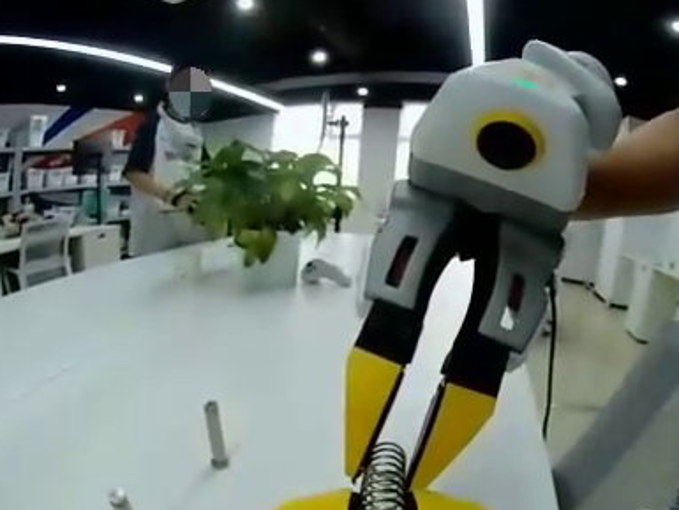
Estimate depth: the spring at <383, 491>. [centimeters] About 10.4 cm
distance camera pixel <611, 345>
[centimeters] About 273.2 cm
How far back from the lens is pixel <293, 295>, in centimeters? About 77.0 cm
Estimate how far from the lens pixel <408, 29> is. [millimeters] About 3573 mm
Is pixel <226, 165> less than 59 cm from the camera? Nope
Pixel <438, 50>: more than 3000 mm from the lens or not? Yep
